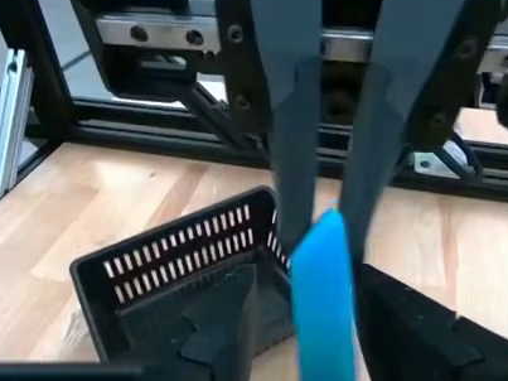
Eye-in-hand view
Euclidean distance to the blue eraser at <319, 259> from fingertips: 3 centimeters
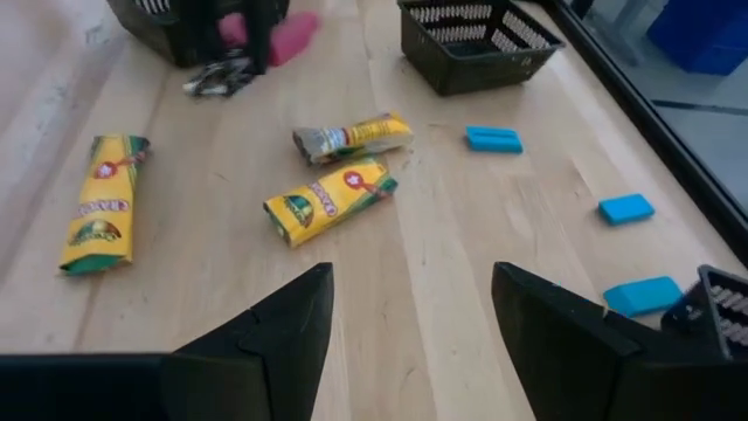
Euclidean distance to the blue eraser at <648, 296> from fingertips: 25 centimeters
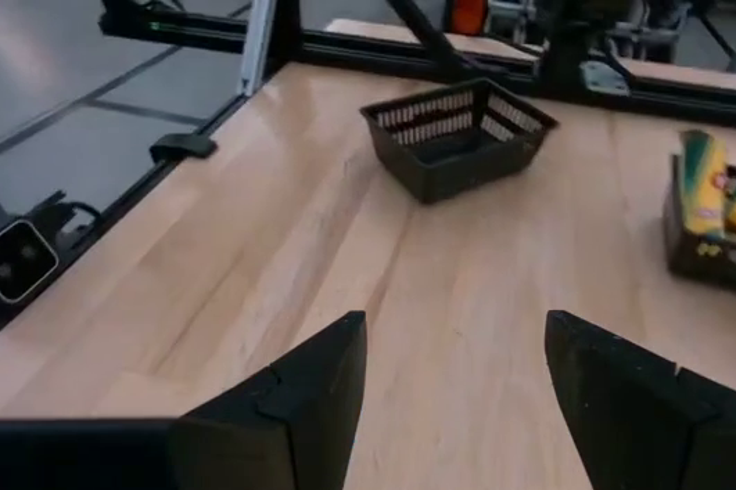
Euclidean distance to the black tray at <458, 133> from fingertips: 40 centimeters
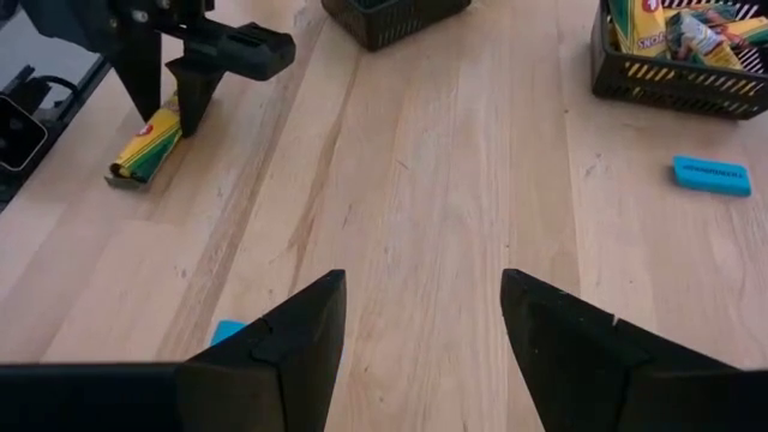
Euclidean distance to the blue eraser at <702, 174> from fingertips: 30 centimeters
